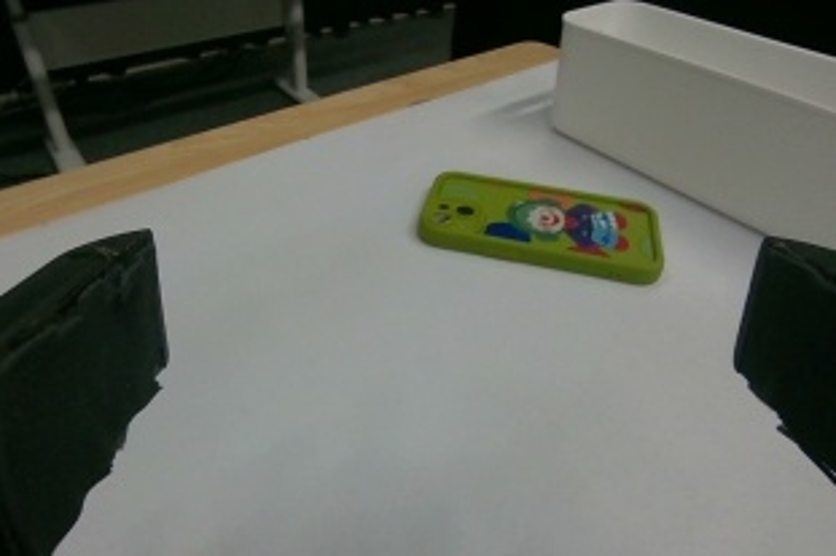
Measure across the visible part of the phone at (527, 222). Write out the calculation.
True size ~ 15.0 cm
Endpoints: (425, 204), (663, 247)
Size in the image = sqrt((663 - 425)**2 + (247 - 204)**2) = 242 px
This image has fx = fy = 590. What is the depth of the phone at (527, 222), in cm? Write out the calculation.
Depth = focal length * true size / size in the image = 590 * 15.0 / 242 = 36.6 cm
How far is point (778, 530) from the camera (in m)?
0.232
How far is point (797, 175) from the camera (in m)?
0.353
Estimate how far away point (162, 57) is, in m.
2.088
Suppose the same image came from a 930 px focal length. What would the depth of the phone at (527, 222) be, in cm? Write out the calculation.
Depth = focal length * true size / size in the image = 930 * 15.0 / 242 = 57.6 cm
